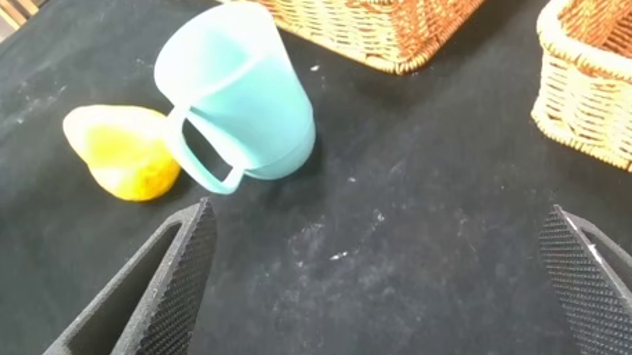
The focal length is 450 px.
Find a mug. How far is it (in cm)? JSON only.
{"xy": [226, 79], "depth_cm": 24.9}
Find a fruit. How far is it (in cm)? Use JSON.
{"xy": [113, 131], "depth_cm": 31.6}
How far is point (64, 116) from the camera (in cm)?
46.7
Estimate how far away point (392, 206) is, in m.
0.290
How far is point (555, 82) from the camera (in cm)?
25.0
